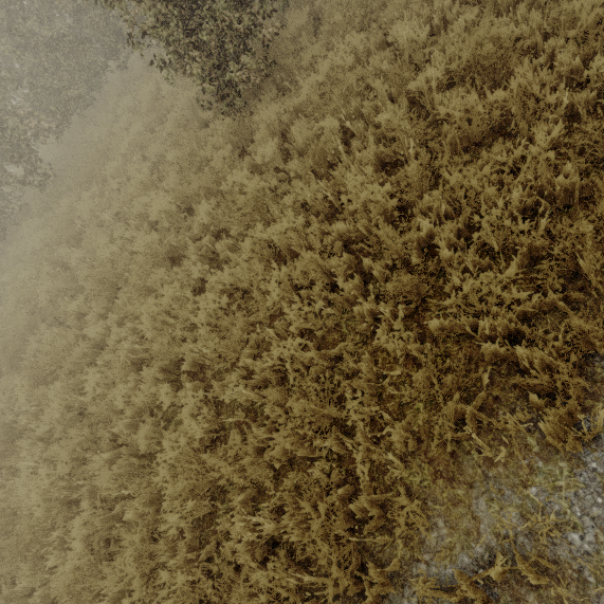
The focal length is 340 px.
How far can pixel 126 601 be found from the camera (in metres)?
3.69

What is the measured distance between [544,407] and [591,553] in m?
0.93

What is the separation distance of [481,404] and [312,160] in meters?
3.82

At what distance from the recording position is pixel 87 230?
877 centimetres

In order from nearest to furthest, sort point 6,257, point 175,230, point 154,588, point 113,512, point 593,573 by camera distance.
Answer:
point 593,573
point 154,588
point 113,512
point 175,230
point 6,257

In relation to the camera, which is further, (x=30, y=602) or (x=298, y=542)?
(x=30, y=602)

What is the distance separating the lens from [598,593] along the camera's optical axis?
7.01 feet

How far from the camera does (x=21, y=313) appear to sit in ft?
26.8

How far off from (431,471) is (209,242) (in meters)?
4.89

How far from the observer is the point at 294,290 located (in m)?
4.69

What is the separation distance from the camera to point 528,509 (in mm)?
2488

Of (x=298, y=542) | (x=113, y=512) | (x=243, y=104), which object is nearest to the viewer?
(x=298, y=542)

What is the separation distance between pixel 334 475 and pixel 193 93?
8.91m

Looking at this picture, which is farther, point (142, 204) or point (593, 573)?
point (142, 204)

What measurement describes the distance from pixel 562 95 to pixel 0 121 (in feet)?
49.2

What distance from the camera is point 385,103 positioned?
5019 millimetres

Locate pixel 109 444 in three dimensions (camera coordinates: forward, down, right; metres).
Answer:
(5.21, 2.12, -2.85)

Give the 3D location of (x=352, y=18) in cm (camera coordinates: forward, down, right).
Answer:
(594, -511, 93)

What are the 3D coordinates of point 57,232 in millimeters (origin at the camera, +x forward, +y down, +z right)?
(9939, -2013, -6963)

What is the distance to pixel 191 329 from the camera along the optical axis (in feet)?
17.9

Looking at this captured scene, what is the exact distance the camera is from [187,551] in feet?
12.7

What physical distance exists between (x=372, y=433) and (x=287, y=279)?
6.88 ft

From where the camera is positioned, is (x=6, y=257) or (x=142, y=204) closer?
(x=142, y=204)
